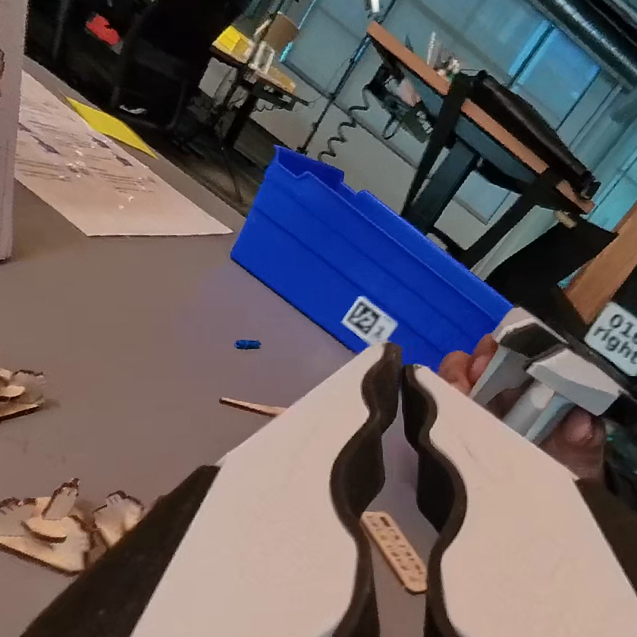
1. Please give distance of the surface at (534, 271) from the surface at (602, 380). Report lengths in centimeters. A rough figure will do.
199cm
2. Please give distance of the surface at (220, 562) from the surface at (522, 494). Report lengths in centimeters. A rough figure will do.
4cm
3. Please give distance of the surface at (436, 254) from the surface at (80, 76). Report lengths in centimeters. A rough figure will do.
197cm
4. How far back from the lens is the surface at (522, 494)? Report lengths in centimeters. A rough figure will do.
8cm
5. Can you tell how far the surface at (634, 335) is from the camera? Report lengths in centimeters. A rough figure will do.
34cm
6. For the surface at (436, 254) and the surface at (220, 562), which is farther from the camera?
the surface at (436, 254)
